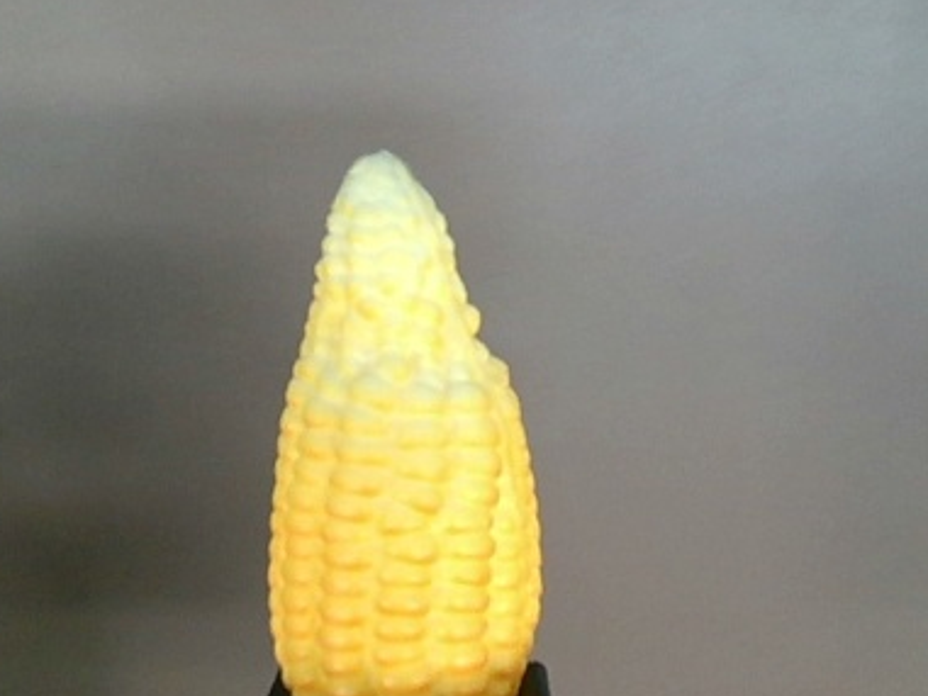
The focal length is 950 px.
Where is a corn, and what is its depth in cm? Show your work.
Pixel: (403, 519)
Edge pixels: (271, 548), (537, 548)
Apparent size = 537 - 271 = 266 px
Real size: about 4.1 cm
Distance = focal length * real size / apparent size = 950 * 4.1 / 266 = 14.6 cm
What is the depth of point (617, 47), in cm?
36.9
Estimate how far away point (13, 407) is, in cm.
40.6
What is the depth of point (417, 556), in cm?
13.6
